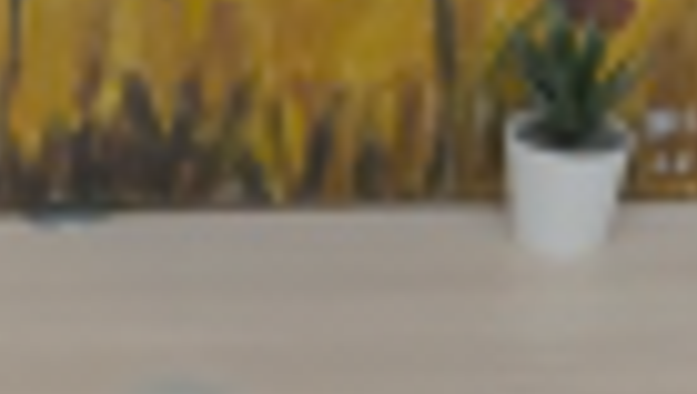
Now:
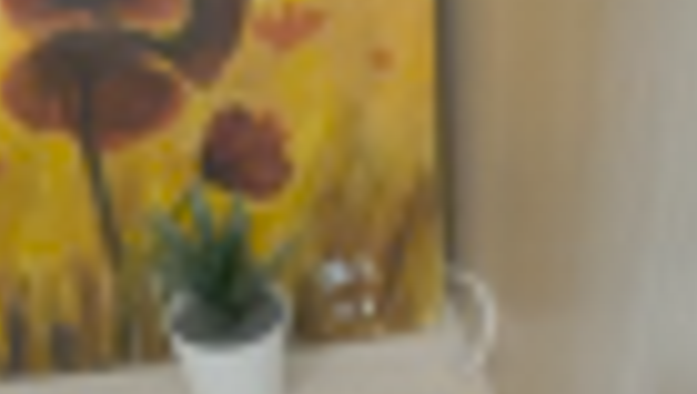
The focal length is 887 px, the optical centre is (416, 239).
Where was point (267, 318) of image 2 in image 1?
[609, 139]
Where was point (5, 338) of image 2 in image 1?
[304, 154]
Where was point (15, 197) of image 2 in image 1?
out of view
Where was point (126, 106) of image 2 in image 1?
out of view
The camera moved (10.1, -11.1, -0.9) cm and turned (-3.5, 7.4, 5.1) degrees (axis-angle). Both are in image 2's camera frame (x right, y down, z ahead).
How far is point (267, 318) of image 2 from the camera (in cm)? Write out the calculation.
In image 1: (609, 139)
Lens distortion: small
Without the rotation = (609, 139) rotated by (3.5, -7.4, -5.1) degrees = (481, 74)
Disparity in y = 74 - 318 = -244 px
Pixels from centre = 74 - 239 = -165 px
Depth = (focal length * move down - pixels from centre * move ahead) / disparity = (887 * (-11.1) - (-165) * (-0.9)) / (-244) = (-9845.7 - 148.5) / (-244) = -9994.2 / (-244) = 41.0 cm
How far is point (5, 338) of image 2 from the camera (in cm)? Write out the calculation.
In image 1: (304, 154)
Lens distortion: too large to triangulate
Depth ~ 42.7 cm
